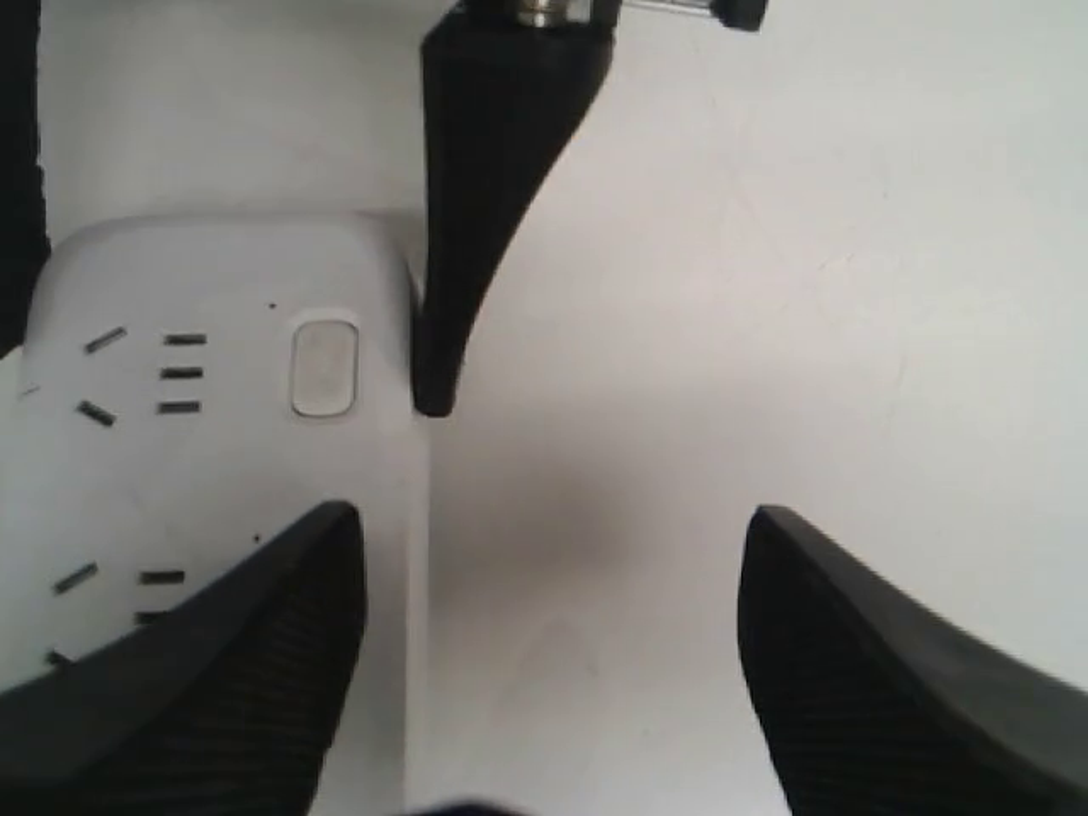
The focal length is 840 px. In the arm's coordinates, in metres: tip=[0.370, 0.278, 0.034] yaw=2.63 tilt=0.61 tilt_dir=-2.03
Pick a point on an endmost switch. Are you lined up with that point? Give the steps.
Endmost switch: at (327, 344)
Going straight down, the gripper lands at: (551, 604)
Error right in the picture ≈ -0.043 m
Error up in the picture ≈ 0.047 m
Picture right, in the arm's axes = (cos(yaw), sin(yaw)) = (cos(2.63), sin(2.63)) = (-0.872, 0.490)
Picture up, in the arm's axes = (-sin(yaw), cos(yaw)) = (-0.490, -0.872)
Move = error right · picture right + error up · picture up = -0.043 · (-0.872, 0.490) + 0.047 · (-0.490, -0.872) = (0.014, -0.062) m
Goal = tip + move = (0.370, 0.278) + (0.014, -0.062) = (0.384, 0.216) m
Distance to move = √(0.014² + (-0.062)²) = 0.064 m
Lined up (within 0.02 m)? 0.064 ≥ 0.02, so no
